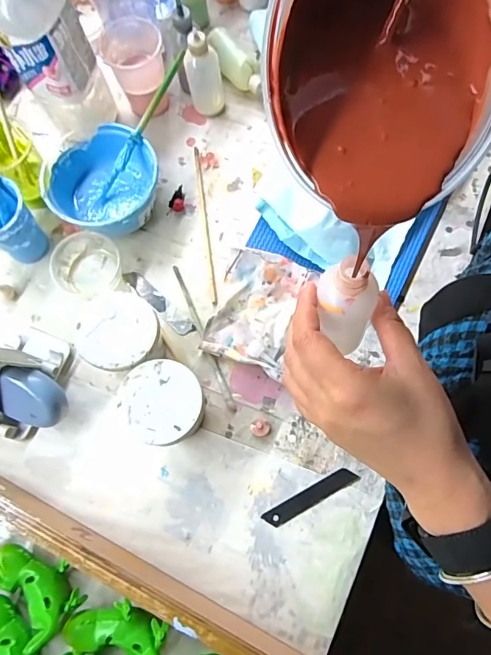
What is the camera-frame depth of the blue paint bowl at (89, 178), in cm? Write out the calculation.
Opposite edges: (40, 179), (158, 179)
True size across the view ≈ 12.4 cm
Size in the image = 158 - 40 = 118 px
Focal length ≈ 450 px
Distance = focal length × true size / size in the image = 450 × 12.4 / 118 = 47.3 cm
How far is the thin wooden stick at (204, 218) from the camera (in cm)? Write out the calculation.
Opposite edges: (195, 147), (215, 306)
True size across the view ≈ 17.8 cm
Size in the image = √((215 - 195)² + (306 - 147)²) = 160 px
Distance = focal length × true size / size in the image = 450 × 17.8 / 160 = 50.1 cm
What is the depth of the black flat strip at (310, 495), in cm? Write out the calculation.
Opposite edges: (266, 523), (353, 472)
True size across the view ≈ 9.7 cm
Size in the image = √((353 - 266)² + (523 - 472)²) = 101 px
Distance = focal length × true size / size in the image = 450 × 9.7 / 101 = 43.2 cm
